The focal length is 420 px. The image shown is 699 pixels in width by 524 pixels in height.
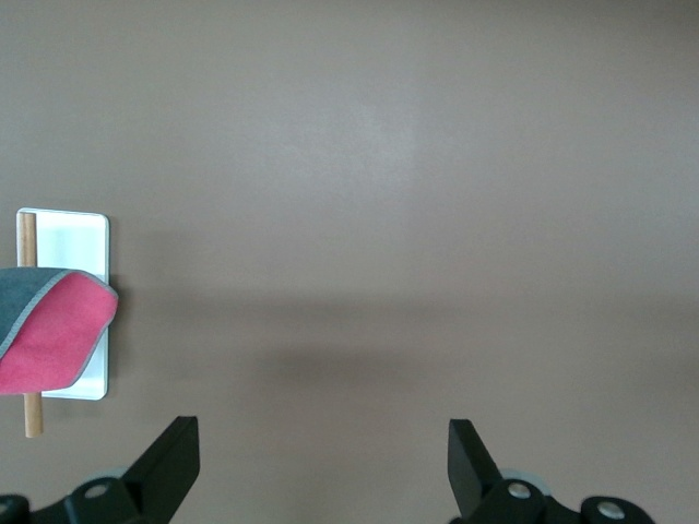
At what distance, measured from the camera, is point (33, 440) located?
1.823 feet

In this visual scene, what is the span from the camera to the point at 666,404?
570 millimetres

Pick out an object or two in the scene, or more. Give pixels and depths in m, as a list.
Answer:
- towel (55, 329): 0.441 m

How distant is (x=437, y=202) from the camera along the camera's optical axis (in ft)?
1.730

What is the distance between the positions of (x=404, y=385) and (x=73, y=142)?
1.680 feet

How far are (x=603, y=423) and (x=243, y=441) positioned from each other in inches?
19.24

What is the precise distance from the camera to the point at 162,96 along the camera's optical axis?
1.651ft

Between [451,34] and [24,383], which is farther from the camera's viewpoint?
[451,34]

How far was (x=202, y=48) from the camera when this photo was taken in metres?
0.497

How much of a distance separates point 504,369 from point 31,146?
65.5 centimetres

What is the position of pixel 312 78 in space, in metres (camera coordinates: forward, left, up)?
(0.504, 0.048, 0.226)

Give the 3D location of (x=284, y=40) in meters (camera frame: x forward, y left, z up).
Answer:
(0.498, 0.081, 0.268)

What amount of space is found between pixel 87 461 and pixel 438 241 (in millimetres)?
548

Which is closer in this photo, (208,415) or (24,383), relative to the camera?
(24,383)

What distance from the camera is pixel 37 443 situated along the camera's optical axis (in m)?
0.556

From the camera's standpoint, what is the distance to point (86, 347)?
474 millimetres

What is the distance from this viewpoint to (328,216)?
20.73 inches

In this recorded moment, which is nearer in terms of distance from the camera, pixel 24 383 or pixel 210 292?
pixel 24 383
